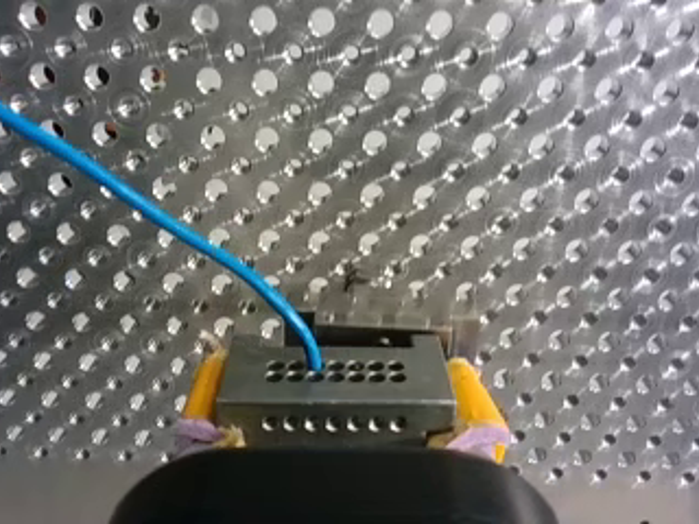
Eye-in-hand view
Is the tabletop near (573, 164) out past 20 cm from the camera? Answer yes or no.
yes
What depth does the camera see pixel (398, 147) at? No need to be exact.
25 cm
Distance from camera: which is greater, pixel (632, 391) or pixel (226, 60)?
pixel (632, 391)
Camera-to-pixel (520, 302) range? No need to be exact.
27 cm
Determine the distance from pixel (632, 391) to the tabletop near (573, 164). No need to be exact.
11 cm
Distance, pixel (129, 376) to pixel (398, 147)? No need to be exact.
15 cm
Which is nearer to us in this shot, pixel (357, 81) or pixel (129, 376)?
pixel (357, 81)
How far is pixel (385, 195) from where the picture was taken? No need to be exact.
25 cm
